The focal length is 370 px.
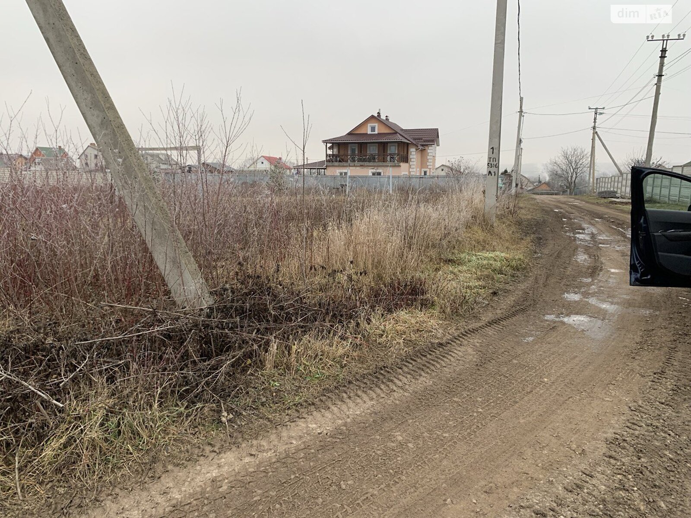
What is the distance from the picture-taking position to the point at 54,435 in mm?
2172

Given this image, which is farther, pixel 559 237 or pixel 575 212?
pixel 575 212

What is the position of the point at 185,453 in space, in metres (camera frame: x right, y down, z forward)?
(-0.97, 1.18, 2.25)

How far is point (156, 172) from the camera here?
14.4ft

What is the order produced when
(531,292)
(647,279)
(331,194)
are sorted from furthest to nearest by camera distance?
(331,194) → (531,292) → (647,279)

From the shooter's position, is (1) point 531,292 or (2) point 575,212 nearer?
(1) point 531,292

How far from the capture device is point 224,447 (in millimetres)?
2318

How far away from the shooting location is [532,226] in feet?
41.1

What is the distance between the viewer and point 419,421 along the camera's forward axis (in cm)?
261

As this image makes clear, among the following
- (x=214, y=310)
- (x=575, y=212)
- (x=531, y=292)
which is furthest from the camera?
(x=575, y=212)

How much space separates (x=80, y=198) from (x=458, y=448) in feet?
12.6

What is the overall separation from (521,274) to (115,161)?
20.4 ft

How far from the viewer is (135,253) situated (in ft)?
11.6

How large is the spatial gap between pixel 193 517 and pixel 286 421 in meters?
0.84

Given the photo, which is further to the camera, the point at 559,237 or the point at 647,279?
the point at 559,237

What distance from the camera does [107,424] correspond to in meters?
2.28

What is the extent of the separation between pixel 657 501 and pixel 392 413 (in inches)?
58.6

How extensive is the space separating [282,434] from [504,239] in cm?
819

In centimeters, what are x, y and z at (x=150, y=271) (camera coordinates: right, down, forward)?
(-187, 12, 359)

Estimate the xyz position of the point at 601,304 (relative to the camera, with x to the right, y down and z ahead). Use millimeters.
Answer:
(3491, 627, 5098)

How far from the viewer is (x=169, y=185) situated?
422 cm

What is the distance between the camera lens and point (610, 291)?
5684 mm

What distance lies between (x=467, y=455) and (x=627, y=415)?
4.29ft
